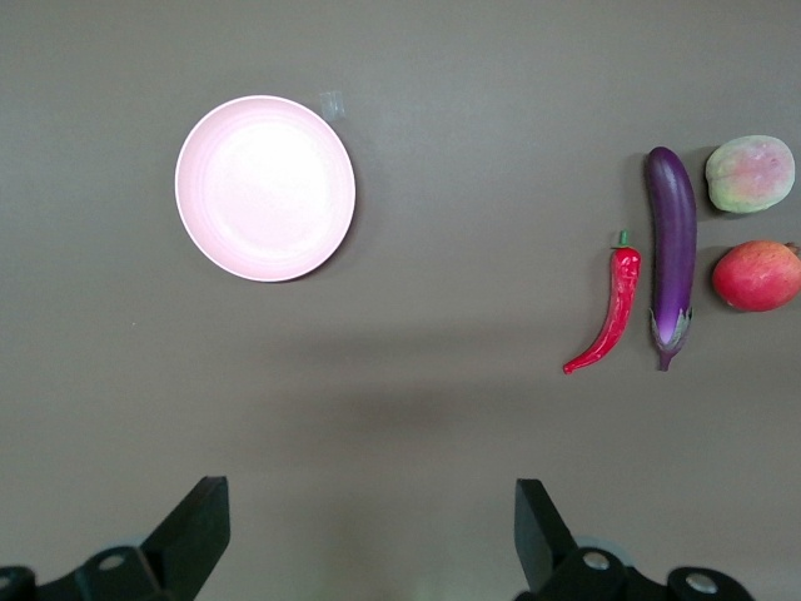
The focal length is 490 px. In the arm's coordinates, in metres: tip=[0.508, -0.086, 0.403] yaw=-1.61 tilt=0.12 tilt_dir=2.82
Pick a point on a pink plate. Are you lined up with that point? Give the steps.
Pink plate: at (265, 189)
Spot straight below the gripper: (407, 287)
Offset right in the picture ≈ -0.157 m
Offset up in the picture ≈ 0.113 m
Picture right, in the arm's axes = (cos(yaw), sin(yaw)) = (cos(-1.61), sin(-1.61)) = (-0.039, -0.999)
Picture up, in the arm's axes = (-sin(yaw), cos(yaw)) = (0.999, -0.039)
Move = offset right * picture right + offset up * picture up = -0.157 * (-0.039, -0.999) + 0.113 * (0.999, -0.039) = (0.119, 0.152) m
Goal = tip + move = (0.508, -0.086) + (0.119, 0.152) = (0.627, 0.066) m
Length of the move = sqrt(0.119^2 + 0.152^2) = 0.193 m
Lined up (within 0.02 m)? 0.193 >= 0.02, so no
